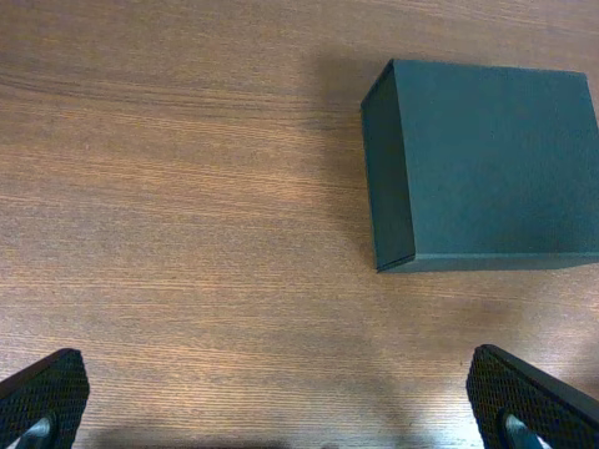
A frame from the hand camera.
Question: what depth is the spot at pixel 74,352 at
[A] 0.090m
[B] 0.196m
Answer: [A] 0.090m

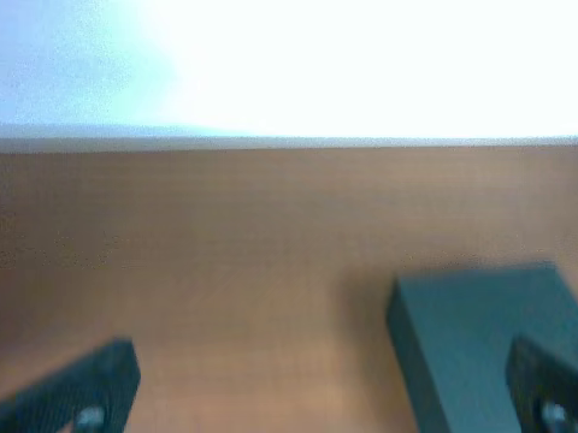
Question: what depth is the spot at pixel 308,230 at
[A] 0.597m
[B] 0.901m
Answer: [A] 0.597m

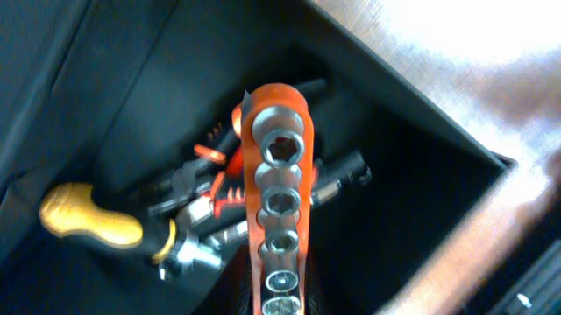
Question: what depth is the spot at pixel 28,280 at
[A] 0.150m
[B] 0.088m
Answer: [A] 0.150m

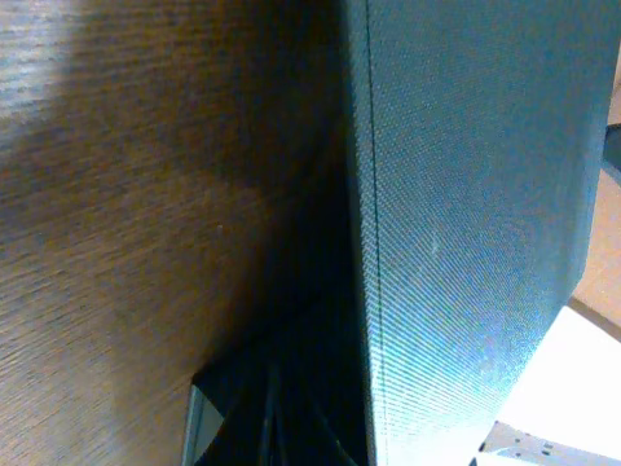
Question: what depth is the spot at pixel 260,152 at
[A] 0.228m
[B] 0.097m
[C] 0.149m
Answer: [B] 0.097m

